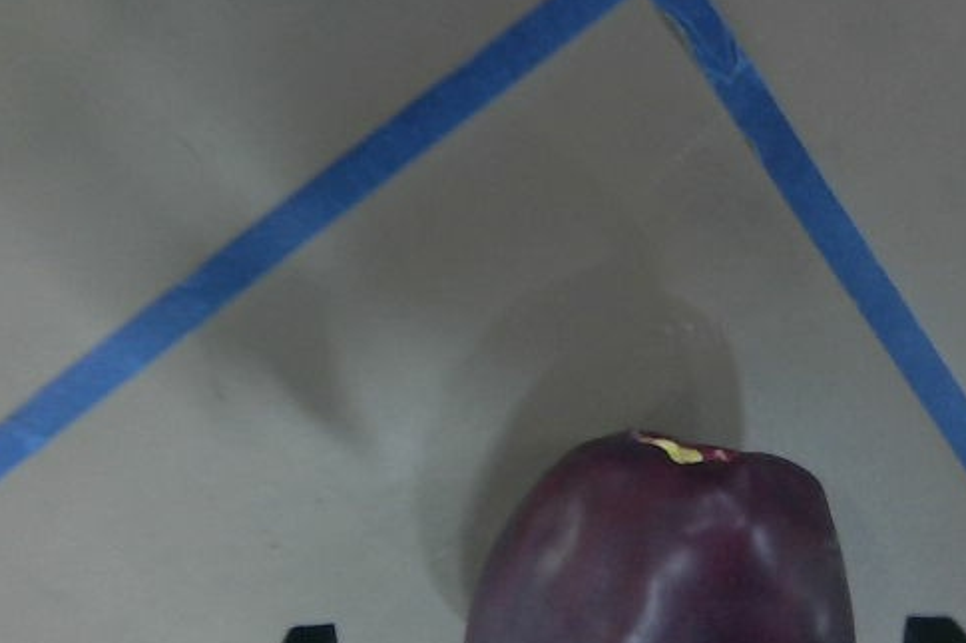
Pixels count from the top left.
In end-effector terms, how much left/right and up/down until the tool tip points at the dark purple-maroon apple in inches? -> 0.3 in right; 0.1 in up
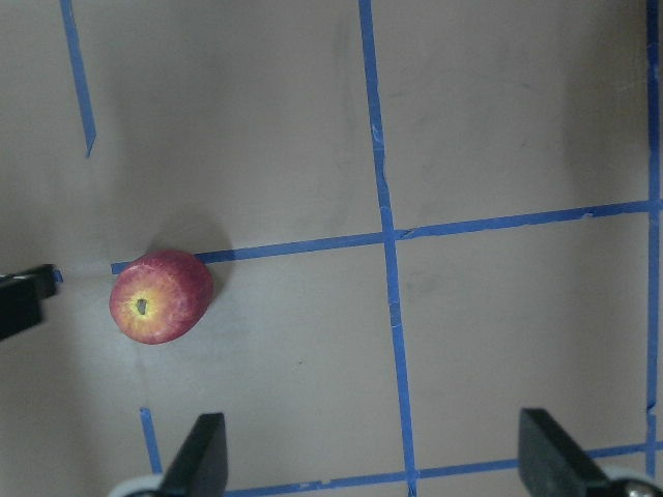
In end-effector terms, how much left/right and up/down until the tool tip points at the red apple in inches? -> 5.7 in left; 0.0 in up
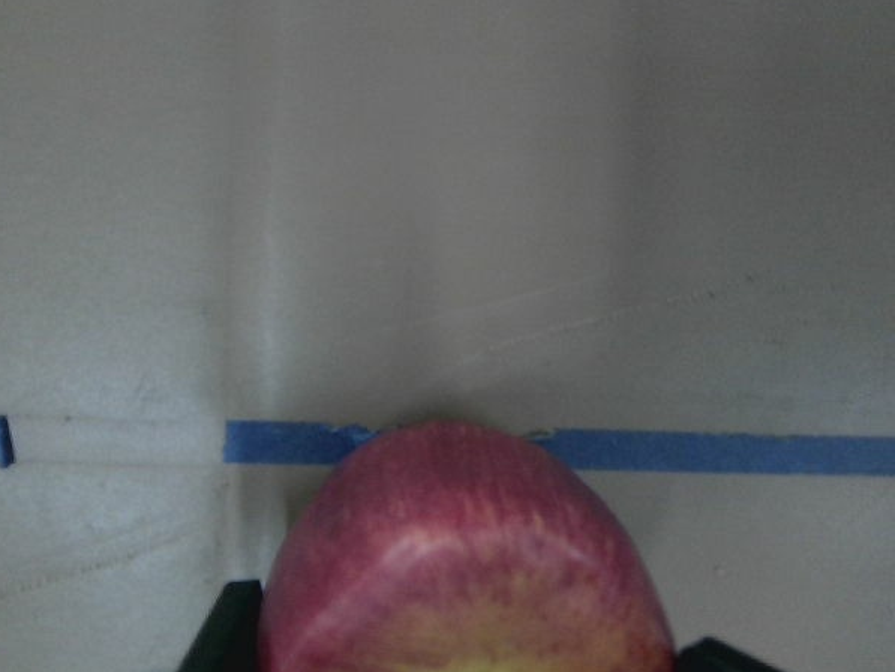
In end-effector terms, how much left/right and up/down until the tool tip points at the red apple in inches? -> 0.2 in left; 1.0 in up
